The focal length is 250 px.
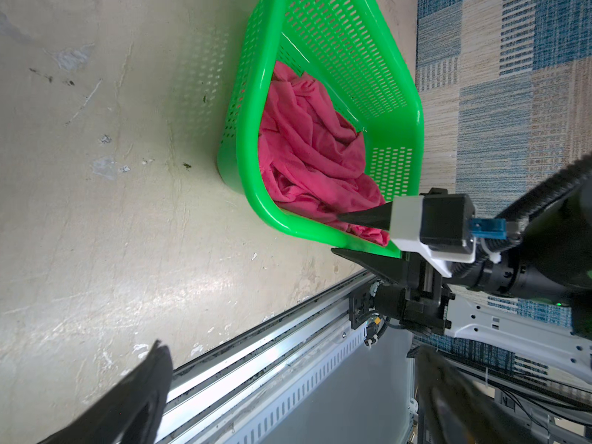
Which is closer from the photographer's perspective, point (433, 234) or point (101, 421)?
point (101, 421)

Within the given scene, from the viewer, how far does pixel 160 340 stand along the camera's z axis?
227 mm

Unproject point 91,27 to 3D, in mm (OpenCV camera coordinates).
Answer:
(-148, -131, 174)

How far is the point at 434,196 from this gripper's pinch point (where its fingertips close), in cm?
13.9

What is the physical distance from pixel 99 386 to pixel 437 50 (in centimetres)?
95.5

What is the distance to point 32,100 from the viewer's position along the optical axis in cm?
15.6

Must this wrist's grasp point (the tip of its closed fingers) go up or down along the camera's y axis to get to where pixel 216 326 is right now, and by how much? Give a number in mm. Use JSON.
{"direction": "down", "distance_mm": 57}

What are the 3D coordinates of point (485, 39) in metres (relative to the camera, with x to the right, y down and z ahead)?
(0.493, -0.442, 0.633)

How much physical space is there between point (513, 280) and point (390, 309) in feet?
0.985

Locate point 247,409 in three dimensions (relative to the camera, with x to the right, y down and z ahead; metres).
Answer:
(-0.060, 0.216, 0.311)

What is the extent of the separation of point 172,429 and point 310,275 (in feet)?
0.757

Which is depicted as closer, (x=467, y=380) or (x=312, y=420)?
(x=467, y=380)

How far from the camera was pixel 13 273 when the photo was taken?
0.515ft

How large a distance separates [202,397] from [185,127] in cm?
25.6

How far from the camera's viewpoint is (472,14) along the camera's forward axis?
64.7 centimetres

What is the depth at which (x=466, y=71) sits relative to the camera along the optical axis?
0.661m

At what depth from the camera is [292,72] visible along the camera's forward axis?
1.022 ft

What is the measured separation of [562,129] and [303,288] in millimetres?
677

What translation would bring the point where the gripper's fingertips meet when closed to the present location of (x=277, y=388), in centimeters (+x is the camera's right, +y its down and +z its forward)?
(-2.4, 16.7, 25.4)

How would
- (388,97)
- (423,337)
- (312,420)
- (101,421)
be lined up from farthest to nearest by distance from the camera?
(423,337) > (312,420) > (388,97) > (101,421)

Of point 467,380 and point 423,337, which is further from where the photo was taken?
point 423,337

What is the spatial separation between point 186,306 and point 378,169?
1.171ft

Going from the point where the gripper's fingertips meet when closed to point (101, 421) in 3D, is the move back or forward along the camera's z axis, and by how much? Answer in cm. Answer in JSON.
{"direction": "back", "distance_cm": 3.3}

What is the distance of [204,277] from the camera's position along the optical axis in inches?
10.00

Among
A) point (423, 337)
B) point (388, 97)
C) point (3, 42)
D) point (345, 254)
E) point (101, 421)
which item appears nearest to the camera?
point (101, 421)

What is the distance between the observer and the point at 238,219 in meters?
0.279

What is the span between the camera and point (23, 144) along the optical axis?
0.509 feet
